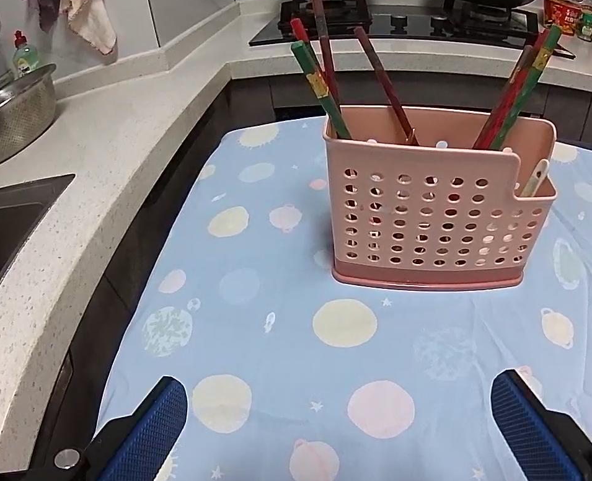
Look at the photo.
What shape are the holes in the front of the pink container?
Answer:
Small and round
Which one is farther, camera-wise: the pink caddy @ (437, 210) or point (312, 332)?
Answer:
point (312, 332)
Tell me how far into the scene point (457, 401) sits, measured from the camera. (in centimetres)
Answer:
24.6 cm
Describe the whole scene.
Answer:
A pink perforated holder with several chopsticks standing in it sits on a light blue cloth printed with planets and stars. A pale speckled kitchen counter curves around the left and back, with a sink, a metal strainer and a gas stove. Two gripper fingers with dark blue ridged pads show at the bottom corners.
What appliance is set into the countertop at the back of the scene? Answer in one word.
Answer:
Stove
